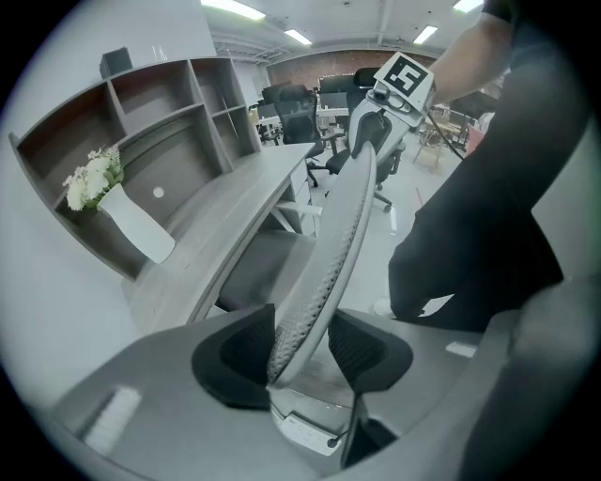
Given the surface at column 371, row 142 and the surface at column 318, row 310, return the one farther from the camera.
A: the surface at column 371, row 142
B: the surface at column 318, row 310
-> A
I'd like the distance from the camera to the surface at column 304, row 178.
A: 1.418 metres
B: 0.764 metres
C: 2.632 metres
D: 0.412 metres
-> B
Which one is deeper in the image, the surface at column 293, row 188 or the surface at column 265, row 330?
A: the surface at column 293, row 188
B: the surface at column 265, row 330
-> A
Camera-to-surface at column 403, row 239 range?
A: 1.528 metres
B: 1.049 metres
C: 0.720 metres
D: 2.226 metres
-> B
